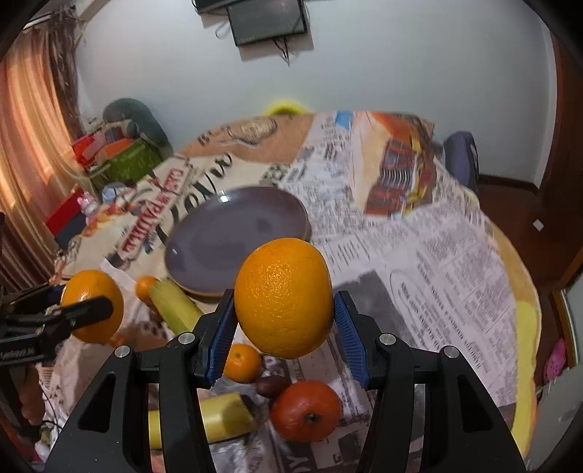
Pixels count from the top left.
[request] how far away is the surface at (429, 242) from the camera in this shot
[reply] That's 22.7 cm.
[request] Depth reading at the red-orange fruit at pixel (306, 411)?
[reply] I'd estimate 11.1 cm.
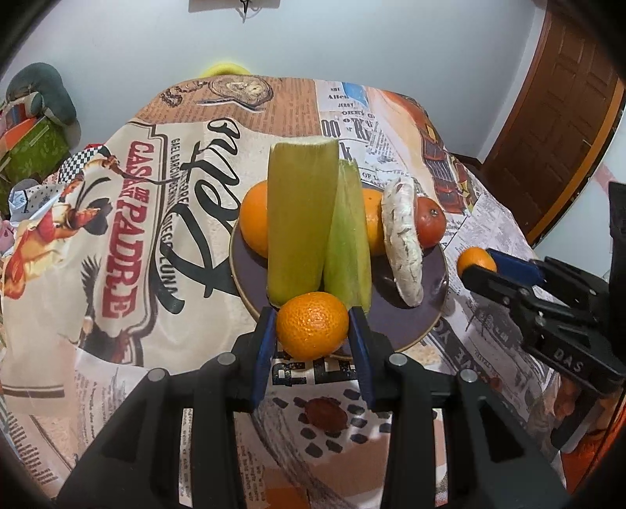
[request] how far away is the dark round plate at pixel (406, 325) from the camera in this shot
[reply] That's 17.1 cm.
[request] Depth reading at the printed newspaper-pattern cloth at pixel (148, 235)?
[reply] I'd estimate 19.3 cm.
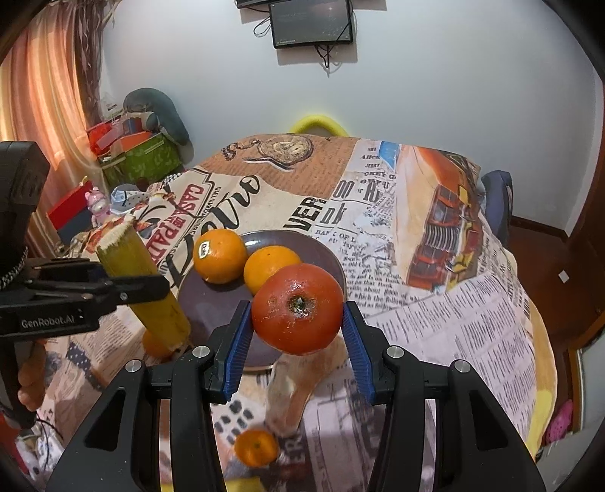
[request] how far away is the plate at pixel (321, 250) from the camera in this shot
[reply] That's 28.6 cm.
[request] Depth reading at the red tomato at pixel (298, 309)?
[reply] I'd estimate 10.3 cm.
